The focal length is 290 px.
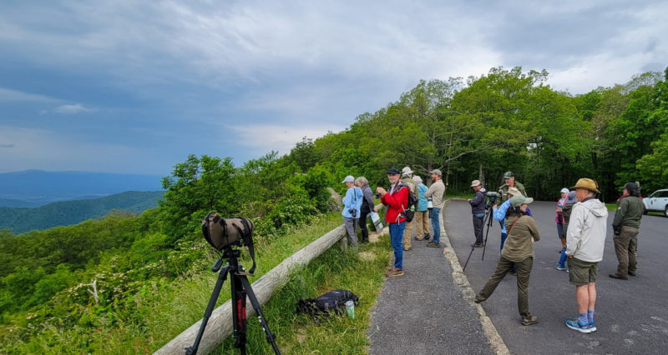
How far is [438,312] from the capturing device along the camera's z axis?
4094 millimetres

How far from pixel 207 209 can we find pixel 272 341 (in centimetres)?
1717

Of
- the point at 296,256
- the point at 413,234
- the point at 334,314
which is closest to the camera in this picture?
the point at 334,314

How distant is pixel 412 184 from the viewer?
7.55m

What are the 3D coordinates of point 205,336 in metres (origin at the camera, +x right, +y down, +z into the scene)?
(-1.19, 1.47, 2.64)

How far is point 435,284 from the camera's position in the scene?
507cm

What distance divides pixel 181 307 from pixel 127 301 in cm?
240

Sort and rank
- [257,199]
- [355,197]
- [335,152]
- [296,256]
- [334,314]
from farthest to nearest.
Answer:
[335,152]
[257,199]
[355,197]
[296,256]
[334,314]

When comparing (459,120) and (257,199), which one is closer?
(257,199)

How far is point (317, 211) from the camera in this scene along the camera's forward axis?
40.7ft

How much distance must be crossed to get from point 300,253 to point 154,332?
7.37ft

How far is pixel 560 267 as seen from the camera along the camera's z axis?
591 cm

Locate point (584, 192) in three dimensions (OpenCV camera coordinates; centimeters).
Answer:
(344, 20, 393)

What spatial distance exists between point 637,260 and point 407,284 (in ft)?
19.3

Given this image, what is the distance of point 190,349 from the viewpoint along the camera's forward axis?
2.24m

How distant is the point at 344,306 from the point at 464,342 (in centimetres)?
155

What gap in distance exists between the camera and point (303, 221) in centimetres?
1077

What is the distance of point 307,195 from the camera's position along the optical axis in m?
13.2

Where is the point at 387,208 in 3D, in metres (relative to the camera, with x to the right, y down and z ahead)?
(1.03, 0.61, 5.56)

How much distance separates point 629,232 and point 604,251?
238cm

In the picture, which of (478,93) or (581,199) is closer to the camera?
(581,199)

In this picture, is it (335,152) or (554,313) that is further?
(335,152)

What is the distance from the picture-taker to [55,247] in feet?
119
